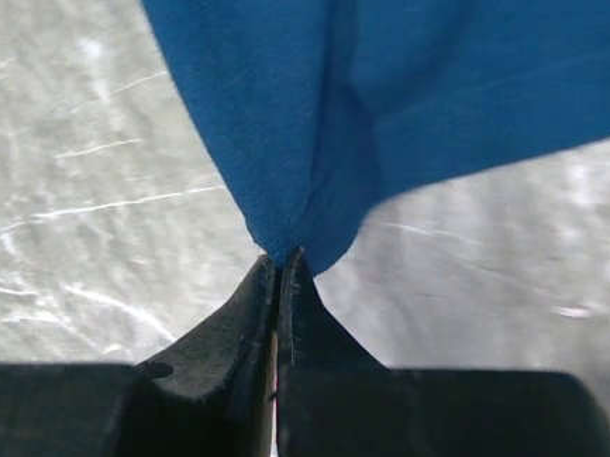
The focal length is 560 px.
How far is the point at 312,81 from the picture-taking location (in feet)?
0.53

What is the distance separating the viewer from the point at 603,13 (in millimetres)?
142

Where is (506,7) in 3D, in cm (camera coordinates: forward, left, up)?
(14.6, -5.4, 6.0)

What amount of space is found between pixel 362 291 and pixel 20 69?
14.7cm

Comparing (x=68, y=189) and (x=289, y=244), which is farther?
(x=68, y=189)

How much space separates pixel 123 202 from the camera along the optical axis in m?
0.21

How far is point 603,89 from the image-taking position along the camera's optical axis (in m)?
0.15

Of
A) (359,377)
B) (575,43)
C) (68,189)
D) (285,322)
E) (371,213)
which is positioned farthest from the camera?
(68,189)

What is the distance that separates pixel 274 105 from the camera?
16.5 centimetres

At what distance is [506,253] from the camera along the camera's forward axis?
0.596 feet

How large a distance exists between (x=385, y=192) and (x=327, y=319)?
8.7 centimetres

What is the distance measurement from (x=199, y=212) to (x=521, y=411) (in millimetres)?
180

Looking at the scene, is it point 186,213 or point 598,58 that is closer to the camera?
point 598,58

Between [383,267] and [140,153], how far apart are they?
0.316ft

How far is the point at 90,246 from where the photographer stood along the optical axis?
8.88 inches

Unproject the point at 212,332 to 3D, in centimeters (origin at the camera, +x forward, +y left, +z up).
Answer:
(9.4, 1.6, -1.7)

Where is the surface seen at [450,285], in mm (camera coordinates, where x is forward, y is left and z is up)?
(193, -50, -20)

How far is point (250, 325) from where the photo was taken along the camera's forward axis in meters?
0.10

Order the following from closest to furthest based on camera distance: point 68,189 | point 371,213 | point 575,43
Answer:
point 575,43 < point 371,213 < point 68,189

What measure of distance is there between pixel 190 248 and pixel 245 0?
0.314ft

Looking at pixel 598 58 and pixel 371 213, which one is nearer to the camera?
pixel 598 58

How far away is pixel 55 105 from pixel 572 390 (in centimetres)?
20.3

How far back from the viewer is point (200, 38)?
0.559 feet
